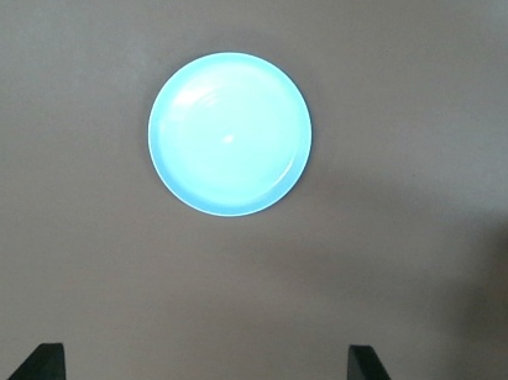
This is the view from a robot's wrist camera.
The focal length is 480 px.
* **forward end effector travel left to the blue plate at <230, 135> (m):** 0.406
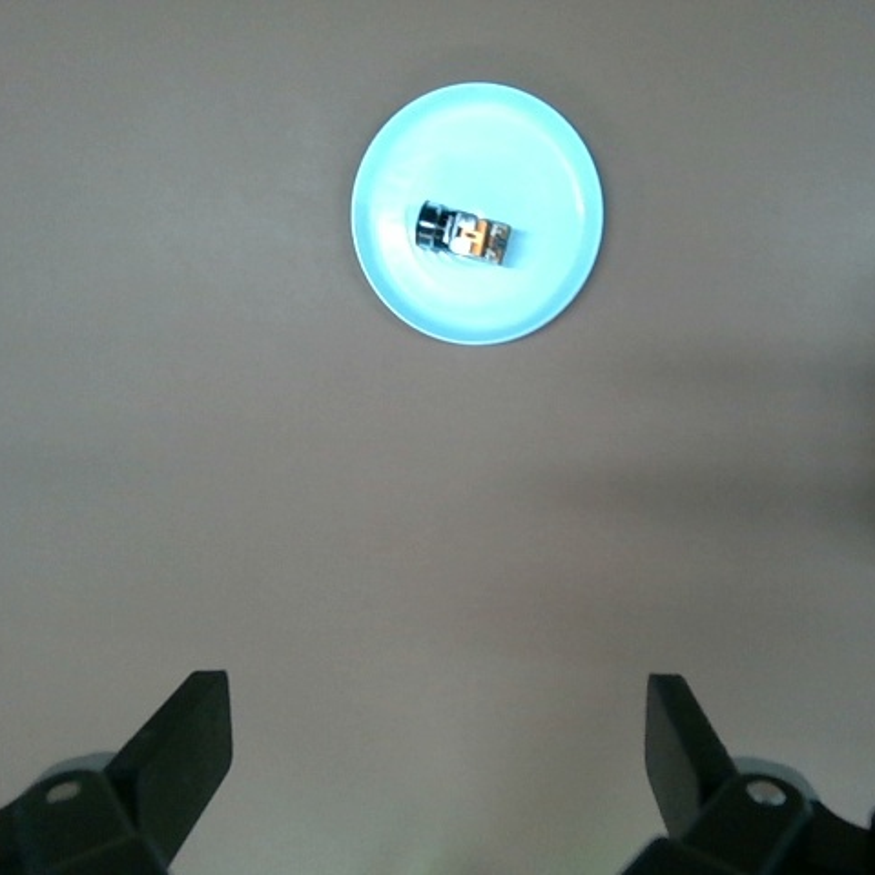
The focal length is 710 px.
* **forward end effector travel left to the light blue plate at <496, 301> (m):** 0.395
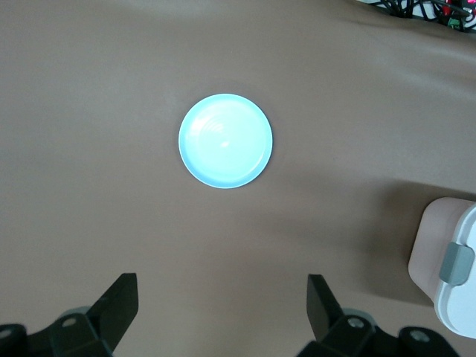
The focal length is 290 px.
* **forward end effector travel left to the light blue plate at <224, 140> (m):** 0.431
